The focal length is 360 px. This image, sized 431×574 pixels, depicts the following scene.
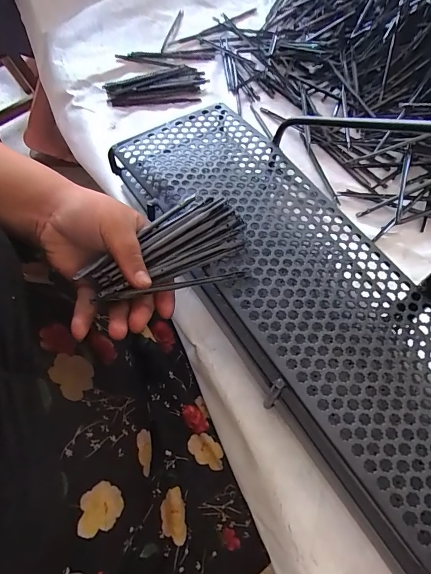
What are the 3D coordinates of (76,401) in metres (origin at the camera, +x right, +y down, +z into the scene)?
(-0.113, 0.093, 0.296)

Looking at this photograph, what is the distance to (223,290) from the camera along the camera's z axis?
0.308m

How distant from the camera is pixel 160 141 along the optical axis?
0.394 meters

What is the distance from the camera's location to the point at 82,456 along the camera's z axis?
11.10 inches

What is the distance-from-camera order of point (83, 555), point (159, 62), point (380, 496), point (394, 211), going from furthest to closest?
point (159, 62)
point (394, 211)
point (83, 555)
point (380, 496)

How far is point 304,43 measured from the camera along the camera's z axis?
0.558 metres

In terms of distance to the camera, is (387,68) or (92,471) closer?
(92,471)

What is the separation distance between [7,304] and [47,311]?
75 mm

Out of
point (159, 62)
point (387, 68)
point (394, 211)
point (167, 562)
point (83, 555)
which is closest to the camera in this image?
point (83, 555)

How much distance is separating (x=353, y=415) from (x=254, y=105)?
17.82 inches

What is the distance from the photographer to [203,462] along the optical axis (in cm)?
36.1

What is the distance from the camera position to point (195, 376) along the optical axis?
0.401 m

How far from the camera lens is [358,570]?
11.18 inches

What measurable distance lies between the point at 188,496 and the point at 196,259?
226 mm

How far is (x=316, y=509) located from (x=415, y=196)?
1.183ft

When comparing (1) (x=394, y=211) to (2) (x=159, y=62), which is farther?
(2) (x=159, y=62)

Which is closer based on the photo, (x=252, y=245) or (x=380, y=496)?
(x=380, y=496)

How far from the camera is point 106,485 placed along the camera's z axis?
287mm

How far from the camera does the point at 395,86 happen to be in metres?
0.513

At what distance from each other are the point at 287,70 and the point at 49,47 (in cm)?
38.4

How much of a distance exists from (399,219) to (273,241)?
20.5cm

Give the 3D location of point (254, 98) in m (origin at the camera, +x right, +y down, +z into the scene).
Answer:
(0.057, -0.278, 0.538)

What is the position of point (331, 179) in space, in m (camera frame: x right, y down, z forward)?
(0.148, -0.137, 0.466)
